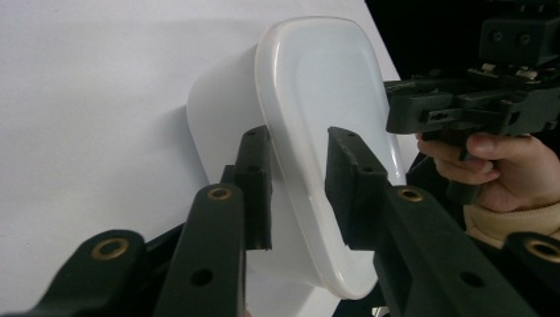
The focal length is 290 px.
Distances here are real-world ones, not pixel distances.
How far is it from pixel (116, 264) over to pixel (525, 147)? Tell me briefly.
Best guess: 25.9 centimetres.
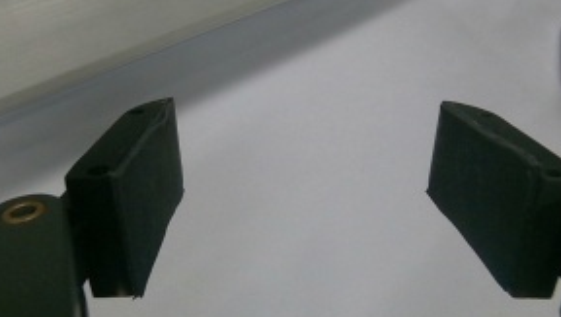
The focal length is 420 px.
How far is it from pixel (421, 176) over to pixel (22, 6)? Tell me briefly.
Best guess: 26.0 centimetres.
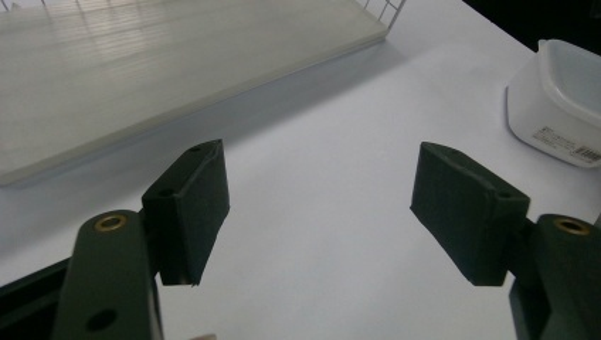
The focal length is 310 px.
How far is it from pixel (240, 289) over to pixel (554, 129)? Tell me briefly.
Best guess: 33.9 centimetres.
